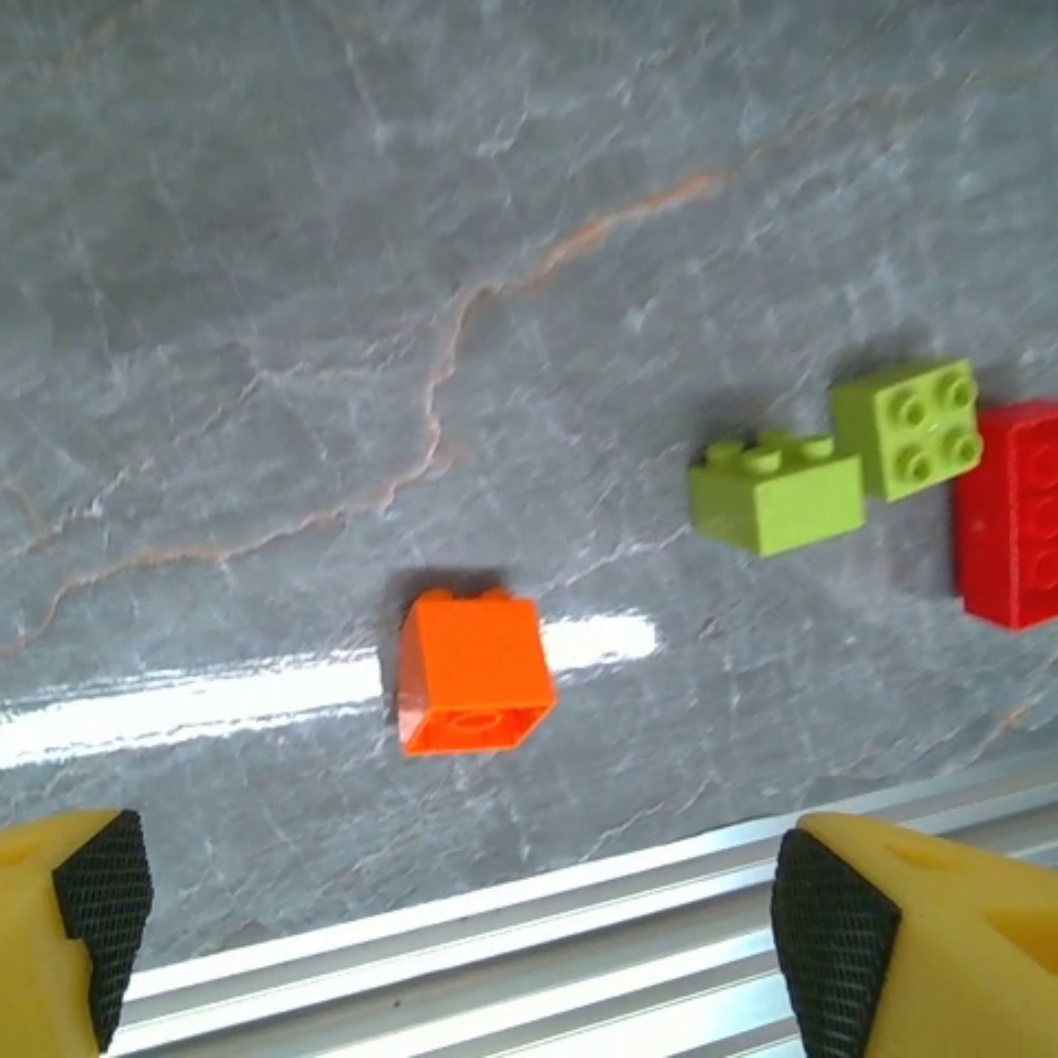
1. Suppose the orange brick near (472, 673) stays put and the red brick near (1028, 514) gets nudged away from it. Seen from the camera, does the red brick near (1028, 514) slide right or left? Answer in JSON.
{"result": "right"}
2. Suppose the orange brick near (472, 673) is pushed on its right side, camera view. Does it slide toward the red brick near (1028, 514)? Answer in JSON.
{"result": "no"}
